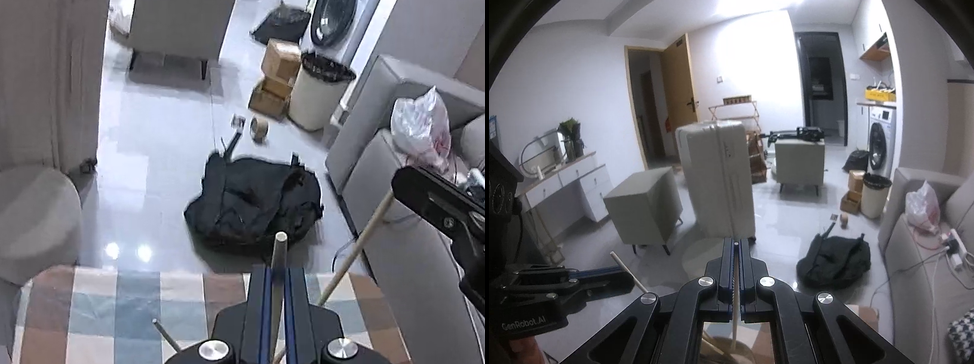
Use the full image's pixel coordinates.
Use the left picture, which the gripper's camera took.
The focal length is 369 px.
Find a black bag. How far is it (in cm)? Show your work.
Pixel: (252, 199)
Endpoints: (201, 179), (311, 228)
Apparent size = sqrt((311 - 201)**2 + (228 - 179)**2) = 120 px
Actual size ~ 35.9 cm
Distance from the camera = focal length * actual size / apparent size = 369 * 35.9 / 120 = 110.4 cm
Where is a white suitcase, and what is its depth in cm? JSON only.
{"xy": [34, 43], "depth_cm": 60.7}
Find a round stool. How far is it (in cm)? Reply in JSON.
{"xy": [28, 223], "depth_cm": 65.0}
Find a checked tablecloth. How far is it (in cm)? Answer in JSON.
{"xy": [85, 318], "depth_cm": 41.6}
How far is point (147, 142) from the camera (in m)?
1.234
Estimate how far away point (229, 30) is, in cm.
226.4
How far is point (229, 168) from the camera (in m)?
1.170
